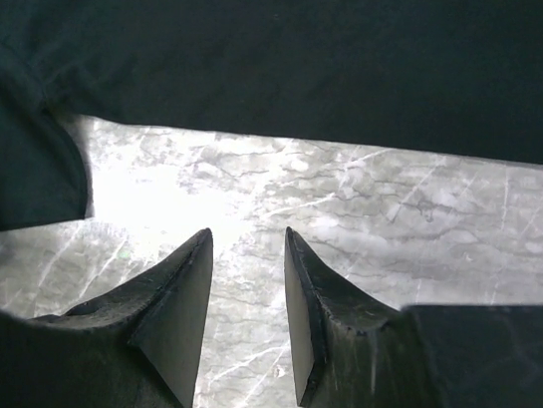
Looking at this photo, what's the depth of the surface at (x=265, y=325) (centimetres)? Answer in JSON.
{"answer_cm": 25.2}

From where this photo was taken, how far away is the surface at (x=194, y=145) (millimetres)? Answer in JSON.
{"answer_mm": 238}

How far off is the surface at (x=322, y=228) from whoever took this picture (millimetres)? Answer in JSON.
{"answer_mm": 239}

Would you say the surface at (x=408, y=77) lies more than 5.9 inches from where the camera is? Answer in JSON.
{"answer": true}

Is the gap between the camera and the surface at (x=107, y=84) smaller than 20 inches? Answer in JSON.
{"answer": true}

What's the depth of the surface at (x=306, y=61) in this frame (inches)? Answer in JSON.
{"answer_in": 8.7}

